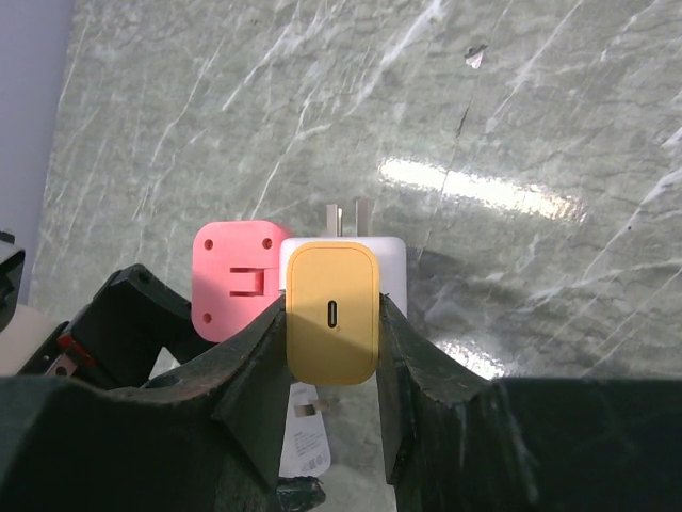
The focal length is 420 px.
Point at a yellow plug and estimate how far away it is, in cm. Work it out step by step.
Location: (333, 276)
Edge pixels: (332, 242), (332, 384)
Size in the image = 384 − 242 = 142 px
True size ≈ 4.3 cm
Depth = focal length × true size ÷ size in the image = 420 × 4.3 ÷ 142 = 12.7 cm
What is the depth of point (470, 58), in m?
0.214
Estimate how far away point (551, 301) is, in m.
0.190
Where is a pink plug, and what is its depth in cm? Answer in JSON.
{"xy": [236, 255], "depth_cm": 22.1}
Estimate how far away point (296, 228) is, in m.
0.277
